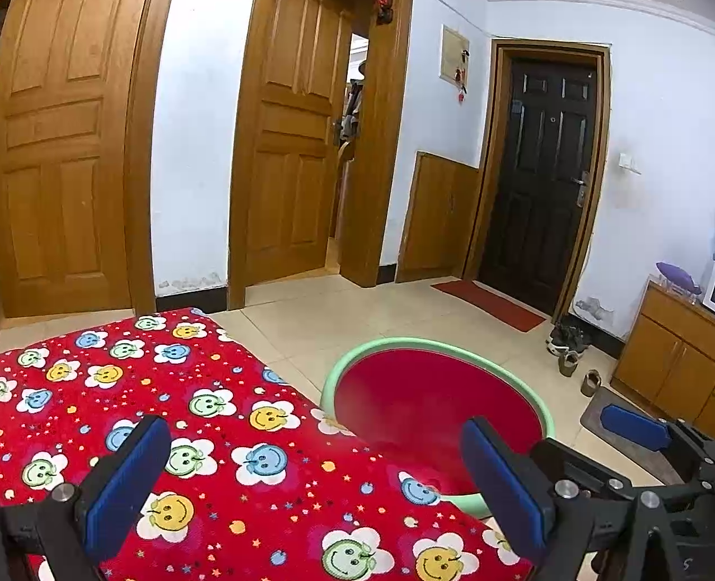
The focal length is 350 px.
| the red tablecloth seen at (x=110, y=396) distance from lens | 0.2 metres |
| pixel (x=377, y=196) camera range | 2.0 metres |
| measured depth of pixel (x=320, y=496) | 0.2 metres |
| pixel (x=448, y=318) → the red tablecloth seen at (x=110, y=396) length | 1.9 metres |
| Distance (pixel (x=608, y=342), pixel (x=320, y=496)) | 2.4 metres |
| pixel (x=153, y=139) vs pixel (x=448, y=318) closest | pixel (x=153, y=139) |
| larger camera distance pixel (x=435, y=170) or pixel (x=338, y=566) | pixel (x=435, y=170) |
